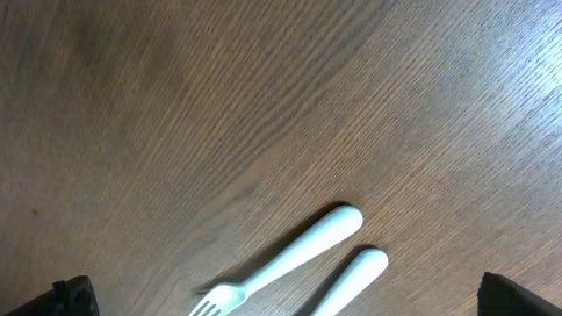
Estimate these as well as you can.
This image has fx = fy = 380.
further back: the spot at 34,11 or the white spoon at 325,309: the white spoon at 325,309
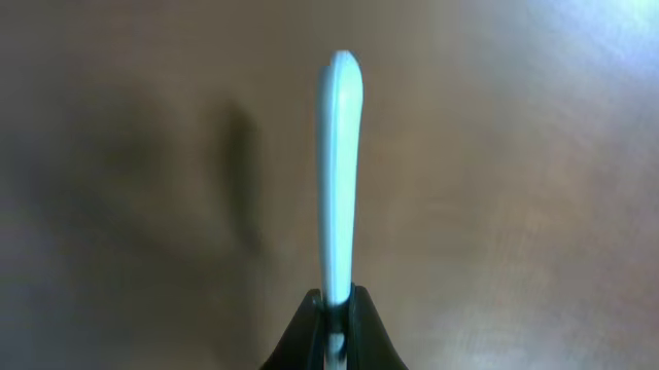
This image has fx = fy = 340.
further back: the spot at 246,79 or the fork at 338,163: the spot at 246,79
